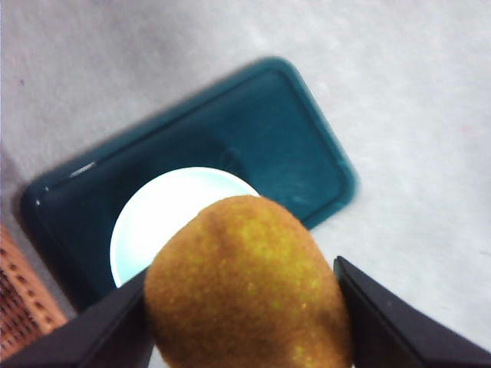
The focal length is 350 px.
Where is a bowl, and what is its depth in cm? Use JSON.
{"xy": [165, 217], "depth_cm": 29.3}
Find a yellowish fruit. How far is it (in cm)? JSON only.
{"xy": [247, 286], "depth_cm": 8.3}
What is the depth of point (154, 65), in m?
0.318
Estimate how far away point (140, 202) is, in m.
0.264
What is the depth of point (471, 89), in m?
0.376
